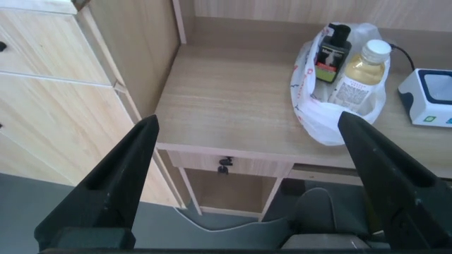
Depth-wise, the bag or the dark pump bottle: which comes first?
The bag
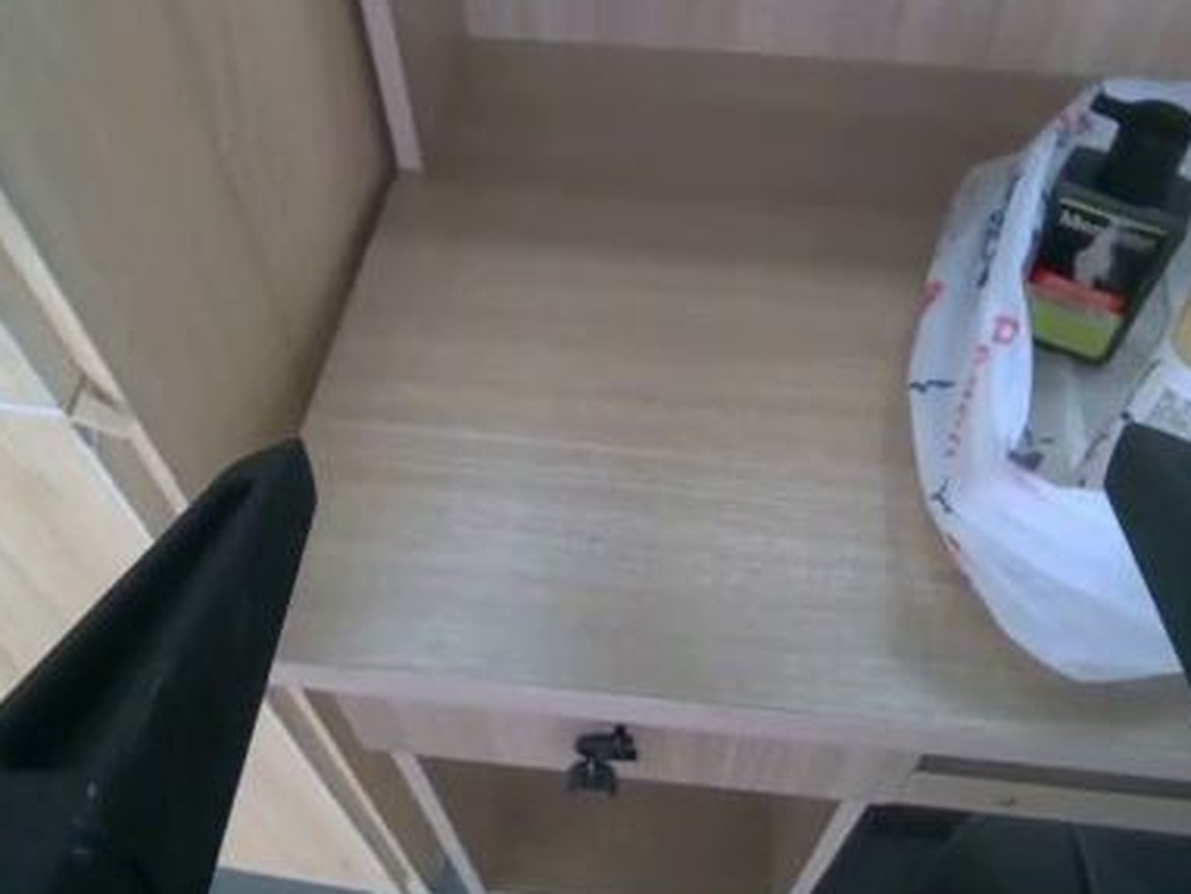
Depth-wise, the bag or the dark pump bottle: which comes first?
The bag
